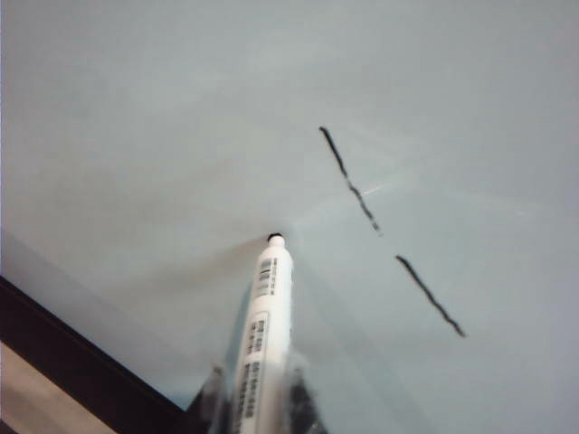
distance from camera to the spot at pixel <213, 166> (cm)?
19.1 centimeters
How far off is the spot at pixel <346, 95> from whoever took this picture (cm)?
15.0 centimeters
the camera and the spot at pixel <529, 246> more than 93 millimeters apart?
yes
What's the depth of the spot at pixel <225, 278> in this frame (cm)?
21.5 centimeters
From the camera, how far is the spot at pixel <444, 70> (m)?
0.133 meters
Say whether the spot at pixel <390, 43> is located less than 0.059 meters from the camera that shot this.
no
